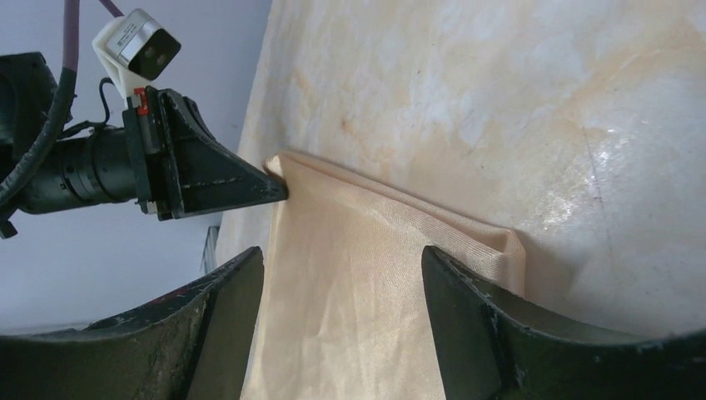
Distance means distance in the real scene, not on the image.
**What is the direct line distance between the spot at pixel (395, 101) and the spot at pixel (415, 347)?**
Approx. 0.116m.

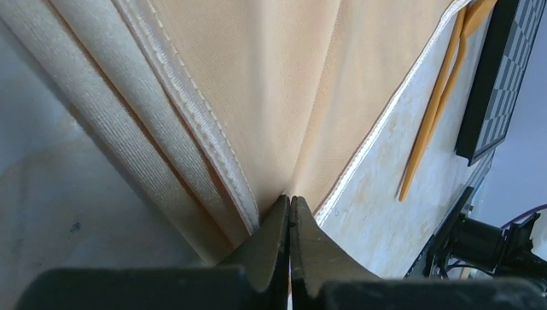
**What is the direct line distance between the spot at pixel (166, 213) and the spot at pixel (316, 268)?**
Approx. 0.048m.

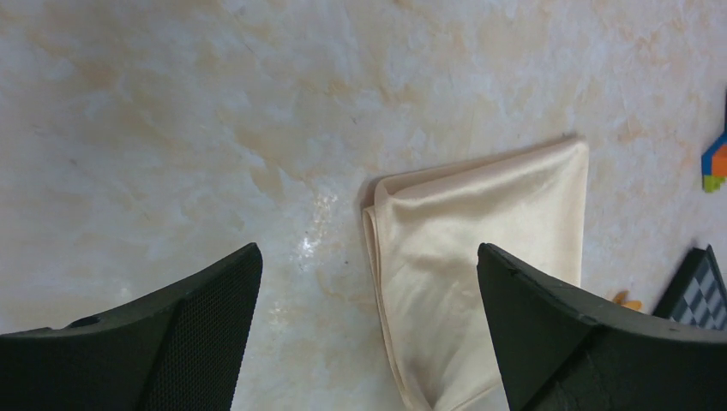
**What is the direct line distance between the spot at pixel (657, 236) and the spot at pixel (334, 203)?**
Approx. 0.492m.

